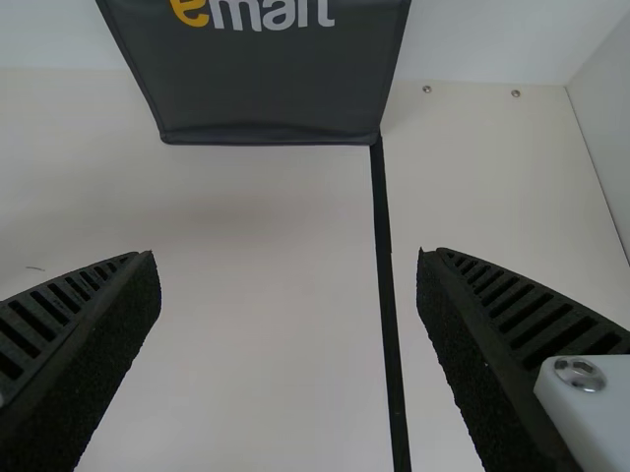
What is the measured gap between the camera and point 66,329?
7.8 cm

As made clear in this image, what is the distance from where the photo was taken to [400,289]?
0.450 meters

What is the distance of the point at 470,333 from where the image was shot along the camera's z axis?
8.1 centimetres

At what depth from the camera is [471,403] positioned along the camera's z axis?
8.0cm

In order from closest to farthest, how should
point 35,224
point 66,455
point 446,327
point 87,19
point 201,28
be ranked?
point 66,455 → point 446,327 → point 201,28 → point 35,224 → point 87,19

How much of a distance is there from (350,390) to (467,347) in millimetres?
347

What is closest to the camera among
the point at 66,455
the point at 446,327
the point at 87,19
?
the point at 66,455

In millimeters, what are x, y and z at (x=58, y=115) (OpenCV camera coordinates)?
(-361, -169, 537)

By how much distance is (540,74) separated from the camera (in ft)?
1.930

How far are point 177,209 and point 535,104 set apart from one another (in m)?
0.549

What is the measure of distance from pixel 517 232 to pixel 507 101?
227 mm

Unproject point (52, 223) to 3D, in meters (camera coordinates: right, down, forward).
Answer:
(-0.321, -0.015, 0.466)

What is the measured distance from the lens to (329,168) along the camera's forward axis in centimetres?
51.9

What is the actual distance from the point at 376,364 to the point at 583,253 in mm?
305

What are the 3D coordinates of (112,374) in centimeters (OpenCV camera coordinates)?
(-4.7, 3.2, 8.8)

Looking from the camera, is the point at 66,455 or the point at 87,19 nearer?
the point at 66,455

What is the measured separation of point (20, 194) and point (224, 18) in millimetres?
349

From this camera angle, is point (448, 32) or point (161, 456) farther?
point (448, 32)

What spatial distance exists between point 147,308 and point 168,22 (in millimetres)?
344

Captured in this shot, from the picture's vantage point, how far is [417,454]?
37.8 cm

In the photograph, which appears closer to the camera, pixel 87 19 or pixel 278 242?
pixel 278 242

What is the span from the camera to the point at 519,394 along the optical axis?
65 millimetres

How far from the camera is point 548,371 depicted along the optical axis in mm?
63
